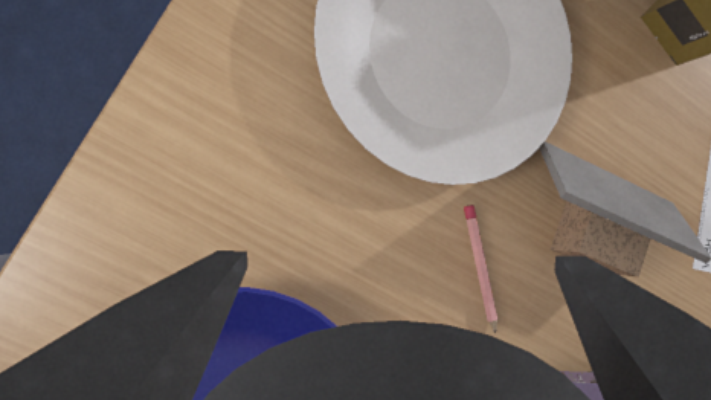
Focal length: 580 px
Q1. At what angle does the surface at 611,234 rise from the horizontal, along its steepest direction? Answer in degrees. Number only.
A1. 0

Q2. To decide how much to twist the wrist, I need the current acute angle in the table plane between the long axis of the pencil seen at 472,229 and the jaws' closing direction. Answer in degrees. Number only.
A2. 76

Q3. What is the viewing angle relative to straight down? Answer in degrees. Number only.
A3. 13

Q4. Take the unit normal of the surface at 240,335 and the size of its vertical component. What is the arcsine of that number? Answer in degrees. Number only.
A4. 56

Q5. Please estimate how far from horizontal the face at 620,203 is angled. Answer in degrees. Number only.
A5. 51

